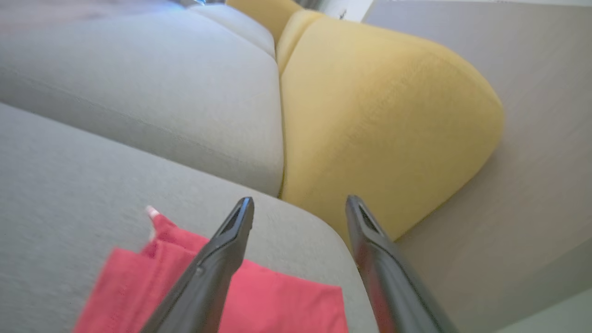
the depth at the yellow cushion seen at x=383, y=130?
About 37.1 cm.
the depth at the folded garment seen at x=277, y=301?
About 18.9 cm.
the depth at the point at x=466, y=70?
About 35.8 cm.
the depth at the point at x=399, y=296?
About 6.1 cm.
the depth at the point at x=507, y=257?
About 37.4 cm.
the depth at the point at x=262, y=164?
About 48.3 cm.
